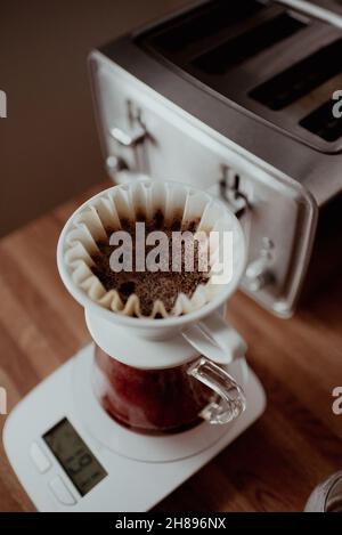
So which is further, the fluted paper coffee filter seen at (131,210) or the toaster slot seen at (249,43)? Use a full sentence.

Of the fluted paper coffee filter seen at (131,210) and the toaster slot seen at (249,43), the more distant from the viewpoint is the toaster slot.

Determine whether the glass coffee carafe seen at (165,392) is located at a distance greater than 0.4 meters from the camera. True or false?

True

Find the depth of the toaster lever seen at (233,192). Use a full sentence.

The toaster lever seen at (233,192) is at a depth of 62.1 centimeters.

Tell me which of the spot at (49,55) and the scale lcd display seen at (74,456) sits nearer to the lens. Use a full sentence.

Comparing the spot at (49,55) with the scale lcd display seen at (74,456), the nearer to the camera is the scale lcd display seen at (74,456).

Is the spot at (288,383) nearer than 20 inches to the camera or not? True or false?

False

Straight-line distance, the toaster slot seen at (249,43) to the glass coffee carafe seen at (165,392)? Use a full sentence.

The distance from the toaster slot seen at (249,43) to the glass coffee carafe seen at (165,392) is 31.8 centimeters.

